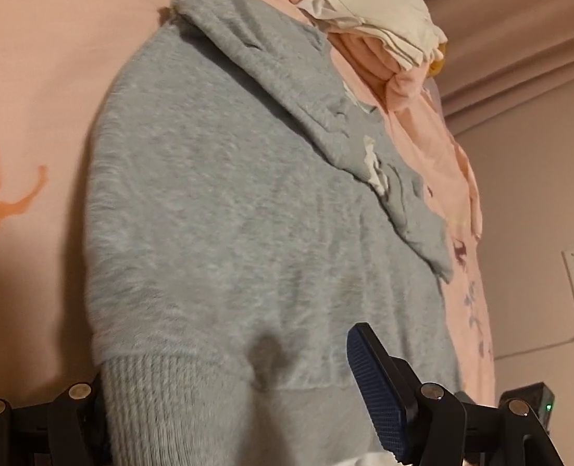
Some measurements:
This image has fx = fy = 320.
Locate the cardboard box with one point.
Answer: Not found.
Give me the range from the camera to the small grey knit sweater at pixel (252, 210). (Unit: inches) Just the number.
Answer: 6.5
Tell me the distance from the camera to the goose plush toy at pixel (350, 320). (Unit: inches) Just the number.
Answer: Not found.
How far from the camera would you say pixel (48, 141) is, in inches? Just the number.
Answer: 3.7
